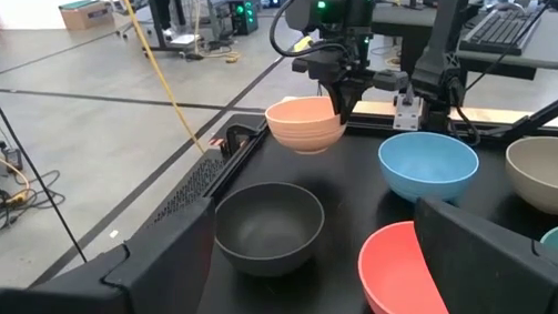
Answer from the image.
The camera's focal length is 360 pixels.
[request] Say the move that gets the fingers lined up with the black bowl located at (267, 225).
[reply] 1.4 in left; 8.9 in down
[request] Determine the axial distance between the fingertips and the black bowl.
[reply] 14.5 in
